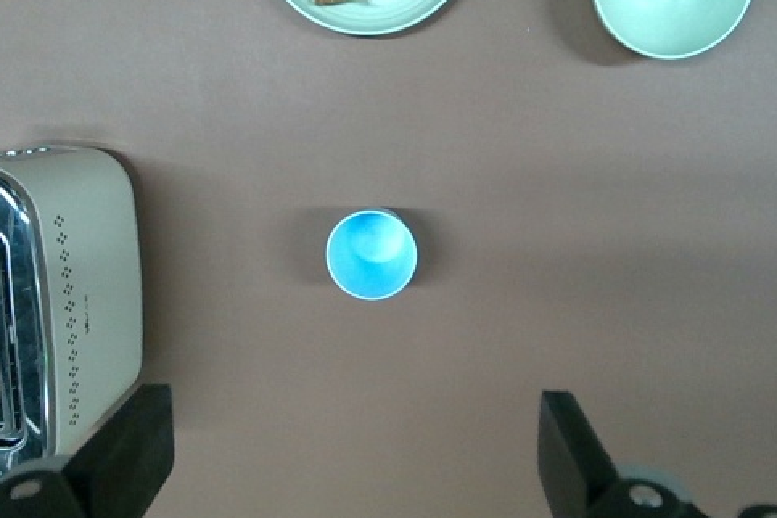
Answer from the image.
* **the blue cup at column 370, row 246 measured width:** 8.1 cm
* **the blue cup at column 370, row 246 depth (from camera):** 59.9 cm
